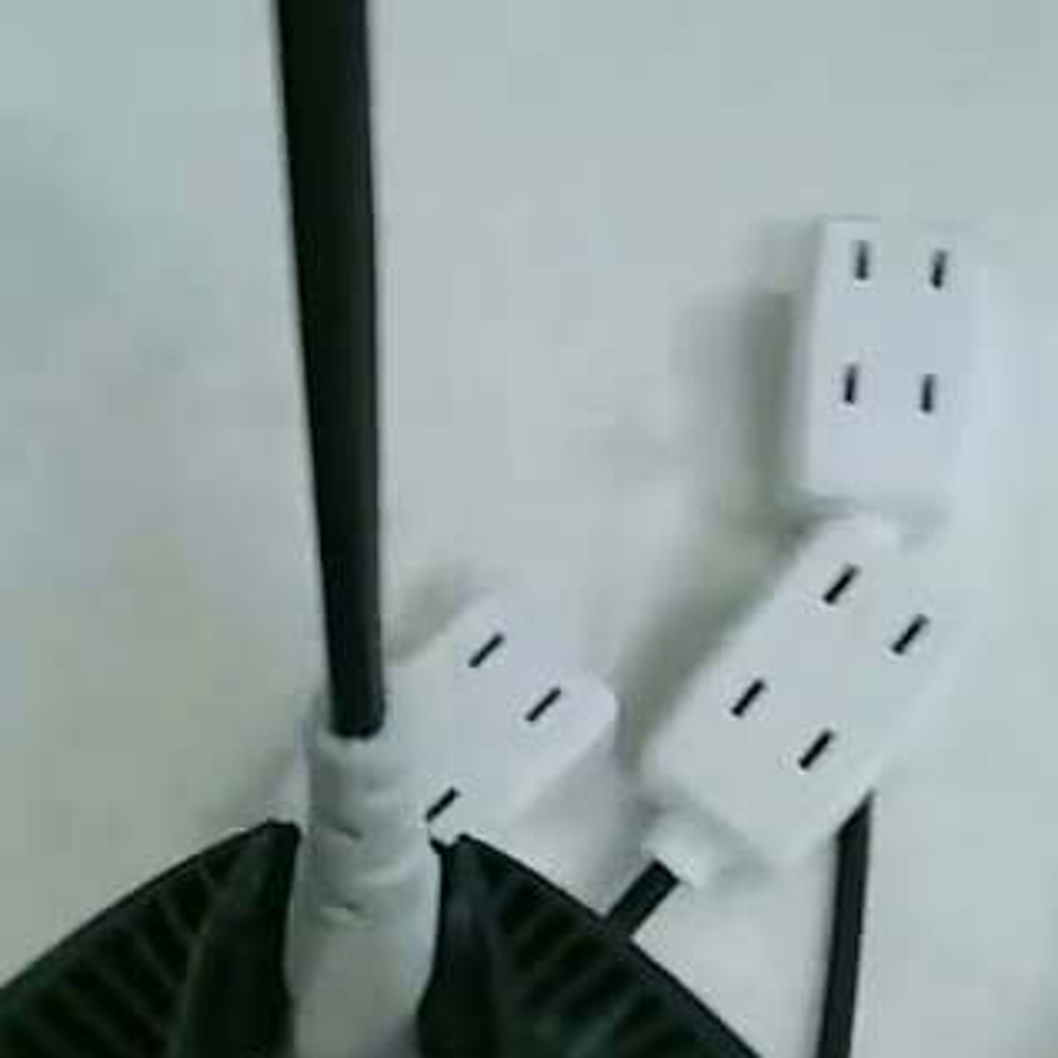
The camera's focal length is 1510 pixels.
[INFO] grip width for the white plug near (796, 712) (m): 0.03
